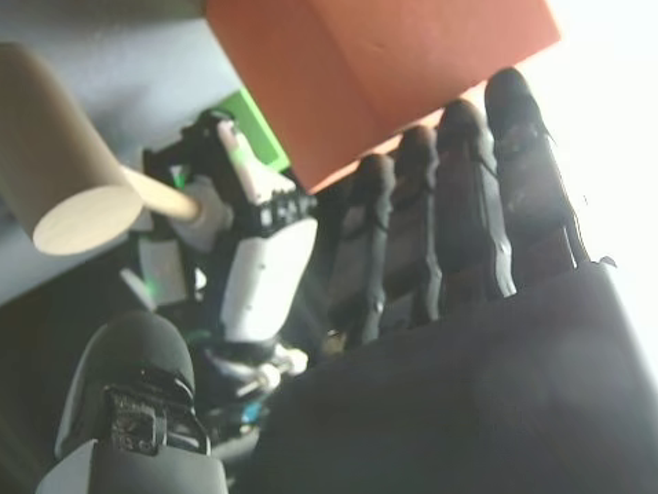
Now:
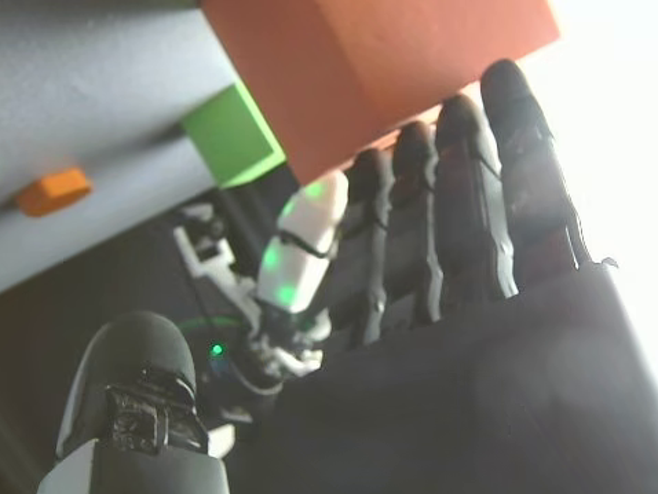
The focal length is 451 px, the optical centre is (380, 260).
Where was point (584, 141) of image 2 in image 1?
[589, 140]
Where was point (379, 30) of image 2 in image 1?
[379, 37]
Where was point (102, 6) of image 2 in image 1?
[108, 18]
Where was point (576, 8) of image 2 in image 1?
[579, 8]
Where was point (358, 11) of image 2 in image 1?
[358, 19]
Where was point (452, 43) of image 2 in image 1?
[451, 48]
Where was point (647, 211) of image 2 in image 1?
[654, 209]
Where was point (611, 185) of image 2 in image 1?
[618, 183]
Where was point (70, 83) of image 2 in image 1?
[78, 93]
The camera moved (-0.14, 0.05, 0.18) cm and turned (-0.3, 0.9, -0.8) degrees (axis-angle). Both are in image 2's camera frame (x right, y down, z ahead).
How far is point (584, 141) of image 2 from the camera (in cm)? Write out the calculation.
Same point in image 1: (589, 140)
Lens distortion: small
Corrected for the turn = (589, 140) rotated by (0.3, -0.9, 0.8) degrees = (582, 141)
Disparity in x = 582 - 584 = -2 px, too small to triangulate
Estimated depth: about 66.8 cm
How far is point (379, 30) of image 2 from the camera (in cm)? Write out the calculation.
Same point in image 1: (379, 37)
Lens distortion: small
Corrected for the turn = (379, 37) rotated by (0.3, -0.9, 0.8) degrees = (375, 34)
Disparity in x = 375 - 379 = -4 px, too small to triangulate
Estimated depth: about 15.1 cm
